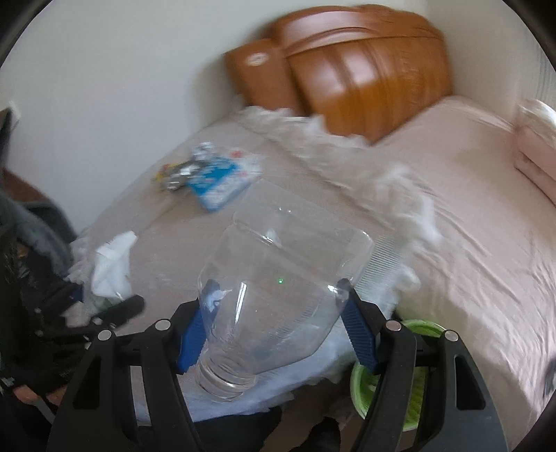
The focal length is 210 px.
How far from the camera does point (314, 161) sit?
32.3 cm

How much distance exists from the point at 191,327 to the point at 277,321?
0.175ft

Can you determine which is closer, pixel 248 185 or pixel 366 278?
pixel 366 278

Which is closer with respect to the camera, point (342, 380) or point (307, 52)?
point (307, 52)

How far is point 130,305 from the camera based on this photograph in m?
0.136

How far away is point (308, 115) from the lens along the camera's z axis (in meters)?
0.581

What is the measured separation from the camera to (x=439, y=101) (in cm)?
84.5

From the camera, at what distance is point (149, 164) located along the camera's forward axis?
0.558 metres

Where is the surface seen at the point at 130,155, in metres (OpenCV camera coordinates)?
(-0.439, -0.221, 0.506)

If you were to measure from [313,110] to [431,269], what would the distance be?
0.556 metres

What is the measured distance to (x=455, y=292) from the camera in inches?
15.40

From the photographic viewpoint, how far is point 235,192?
1.073 ft

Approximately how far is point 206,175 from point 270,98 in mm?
346

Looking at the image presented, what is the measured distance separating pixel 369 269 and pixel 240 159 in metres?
0.243

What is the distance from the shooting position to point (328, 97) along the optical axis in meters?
0.549

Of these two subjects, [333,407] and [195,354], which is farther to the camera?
[333,407]

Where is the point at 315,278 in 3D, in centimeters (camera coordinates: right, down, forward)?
(2.3, 3.0, 12.6)
